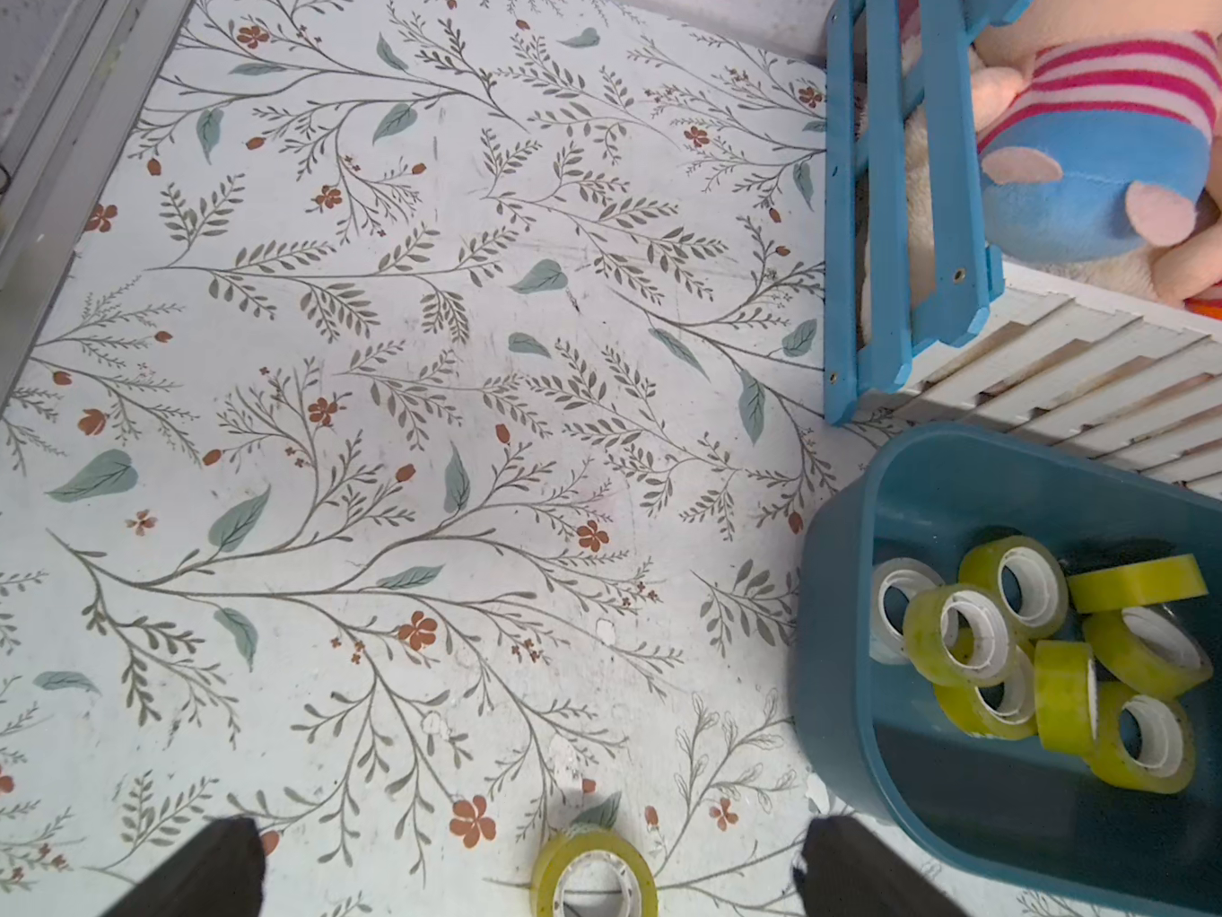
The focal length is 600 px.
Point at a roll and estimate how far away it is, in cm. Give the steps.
Pixel: (1156, 772)
Opposite edges: (1134, 789), (1153, 697)
Size in the image = sqrt((1153 - 1134)**2 + (789 - 697)**2) = 94 px
True size ~ 4.3 cm
Depth = focal length * true size / size in the image = 600 * 4.3 / 94 = 27.4 cm
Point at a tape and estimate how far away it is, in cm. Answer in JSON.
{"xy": [1017, 555], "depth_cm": 30.6}
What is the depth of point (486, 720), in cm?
25.5
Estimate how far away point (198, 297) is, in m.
0.285
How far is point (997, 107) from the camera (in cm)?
27.9
